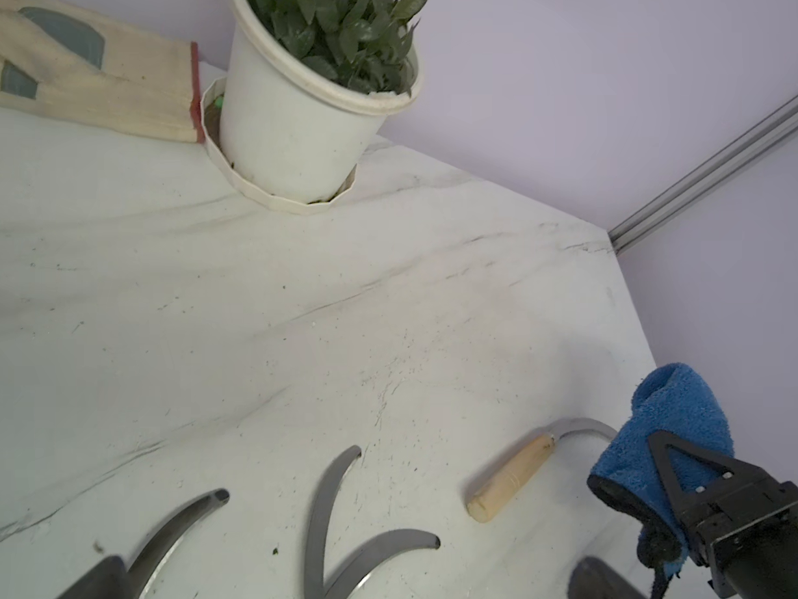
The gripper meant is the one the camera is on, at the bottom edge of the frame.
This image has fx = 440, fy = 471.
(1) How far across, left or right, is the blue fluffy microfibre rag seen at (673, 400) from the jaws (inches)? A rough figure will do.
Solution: 11 right
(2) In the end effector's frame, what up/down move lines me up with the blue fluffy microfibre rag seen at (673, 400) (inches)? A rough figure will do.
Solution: 5 down
